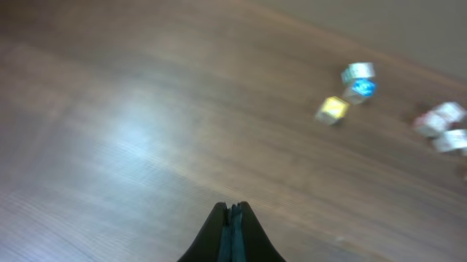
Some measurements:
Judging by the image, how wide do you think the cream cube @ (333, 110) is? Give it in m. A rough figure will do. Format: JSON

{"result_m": 0.04}

